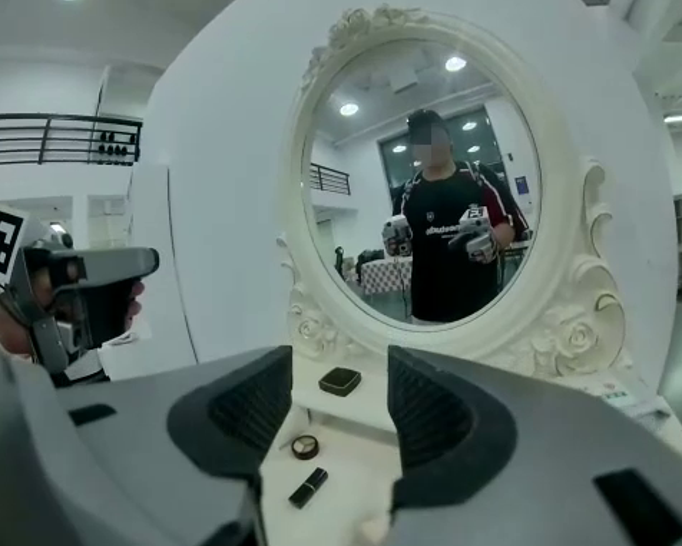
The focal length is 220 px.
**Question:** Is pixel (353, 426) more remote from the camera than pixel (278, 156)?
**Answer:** no

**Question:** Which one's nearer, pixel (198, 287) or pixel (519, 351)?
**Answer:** pixel (519, 351)

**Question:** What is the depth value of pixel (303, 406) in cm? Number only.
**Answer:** 38.8

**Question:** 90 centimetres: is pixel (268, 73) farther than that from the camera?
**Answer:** no

